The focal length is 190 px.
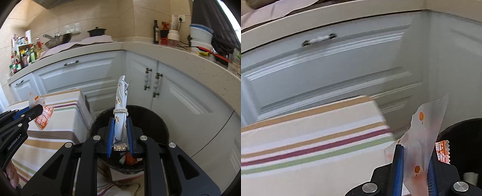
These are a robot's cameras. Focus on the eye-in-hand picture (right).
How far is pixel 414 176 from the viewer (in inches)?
4.29

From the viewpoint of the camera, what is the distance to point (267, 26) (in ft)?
1.783

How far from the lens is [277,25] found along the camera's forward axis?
0.553 metres

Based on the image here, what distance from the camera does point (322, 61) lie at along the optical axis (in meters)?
0.668

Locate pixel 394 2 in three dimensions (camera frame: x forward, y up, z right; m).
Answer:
(0.606, 0.330, 0.096)

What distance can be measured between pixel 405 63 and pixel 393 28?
0.161m

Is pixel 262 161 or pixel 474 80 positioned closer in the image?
pixel 262 161

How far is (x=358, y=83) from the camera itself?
746 millimetres

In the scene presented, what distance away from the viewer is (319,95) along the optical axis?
726 mm

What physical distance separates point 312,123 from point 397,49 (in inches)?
18.85

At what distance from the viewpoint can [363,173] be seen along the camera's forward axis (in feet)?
0.803

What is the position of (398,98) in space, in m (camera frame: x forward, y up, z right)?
(0.829, -0.003, 0.162)

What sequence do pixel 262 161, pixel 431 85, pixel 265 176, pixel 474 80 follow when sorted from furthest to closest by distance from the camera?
pixel 431 85 → pixel 474 80 → pixel 262 161 → pixel 265 176

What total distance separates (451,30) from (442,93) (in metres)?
0.276

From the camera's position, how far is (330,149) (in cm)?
29.6

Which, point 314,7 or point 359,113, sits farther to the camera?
point 314,7

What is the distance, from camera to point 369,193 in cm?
7.4

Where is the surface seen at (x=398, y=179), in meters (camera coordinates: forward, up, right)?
(0.084, -0.038, 0.016)

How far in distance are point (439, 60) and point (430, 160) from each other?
67.7cm

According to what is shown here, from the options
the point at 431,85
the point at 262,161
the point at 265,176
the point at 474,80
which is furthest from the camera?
the point at 431,85

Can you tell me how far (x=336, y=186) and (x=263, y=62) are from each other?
543 mm

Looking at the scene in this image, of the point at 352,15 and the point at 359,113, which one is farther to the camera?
the point at 352,15

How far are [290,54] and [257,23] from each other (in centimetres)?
19.0
